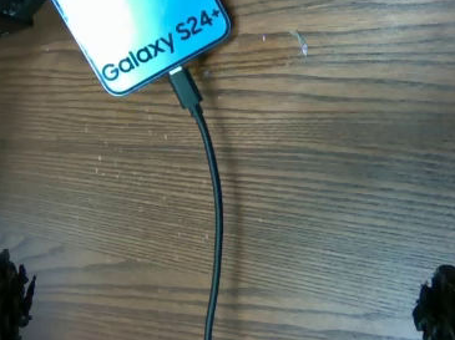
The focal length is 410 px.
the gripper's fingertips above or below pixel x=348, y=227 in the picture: Below
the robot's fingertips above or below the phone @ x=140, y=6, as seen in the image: Below
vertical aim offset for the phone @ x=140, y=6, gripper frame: Up: 45 mm
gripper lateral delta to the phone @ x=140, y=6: Left: 51 mm
